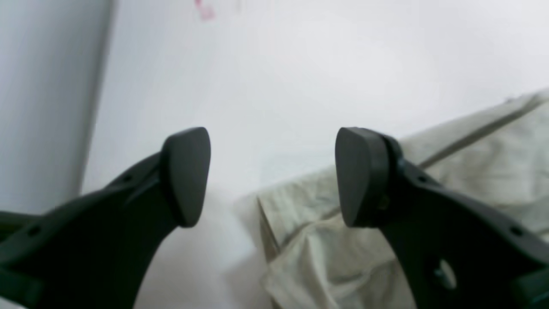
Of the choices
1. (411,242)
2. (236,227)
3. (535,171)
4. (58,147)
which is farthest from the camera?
(58,147)

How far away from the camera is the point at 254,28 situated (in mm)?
269

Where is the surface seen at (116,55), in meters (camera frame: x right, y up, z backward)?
(-0.238, 0.150, -0.339)

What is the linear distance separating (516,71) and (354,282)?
8.04 inches

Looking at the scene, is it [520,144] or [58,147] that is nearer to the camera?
[520,144]

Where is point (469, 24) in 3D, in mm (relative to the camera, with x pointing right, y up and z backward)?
(164, 115, -198)

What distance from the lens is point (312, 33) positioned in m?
0.246

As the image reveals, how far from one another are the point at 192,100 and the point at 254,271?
0.197 metres

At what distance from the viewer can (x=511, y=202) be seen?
0.151 m

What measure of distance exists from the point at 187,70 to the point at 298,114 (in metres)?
0.157

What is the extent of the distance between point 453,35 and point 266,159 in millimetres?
199

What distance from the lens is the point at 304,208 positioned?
20.1 cm

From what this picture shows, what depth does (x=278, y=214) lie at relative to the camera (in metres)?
0.206

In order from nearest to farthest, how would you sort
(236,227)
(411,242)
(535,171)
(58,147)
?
(411,242) < (535,171) < (236,227) < (58,147)

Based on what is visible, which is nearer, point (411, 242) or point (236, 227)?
point (411, 242)

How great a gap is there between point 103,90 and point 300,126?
29.8 cm

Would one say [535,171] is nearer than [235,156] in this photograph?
Yes

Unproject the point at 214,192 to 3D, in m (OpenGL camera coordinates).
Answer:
(-0.067, -0.036, -0.239)

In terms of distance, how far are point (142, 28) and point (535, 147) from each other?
0.450 metres

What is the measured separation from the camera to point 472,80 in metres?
0.187

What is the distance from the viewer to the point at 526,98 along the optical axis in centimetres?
16.9

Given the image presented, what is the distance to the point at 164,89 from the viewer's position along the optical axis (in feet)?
0.952

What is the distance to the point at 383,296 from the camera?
165mm
